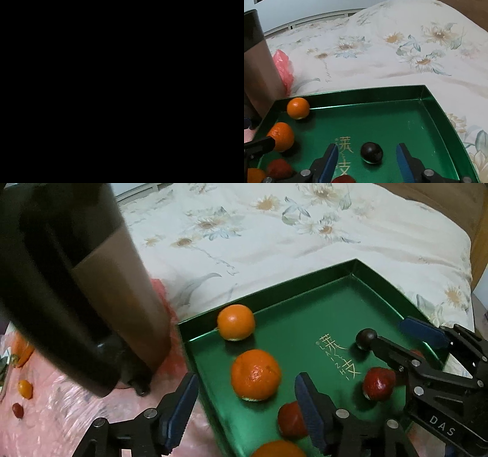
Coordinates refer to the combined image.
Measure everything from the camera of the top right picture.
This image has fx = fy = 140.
width of the dark round fruit seen at (371, 152) ... 28mm
the green tray seen at (441, 112) camera range ... 183mm
camera depth of the dark round fruit seen at (371, 152) ... 148mm
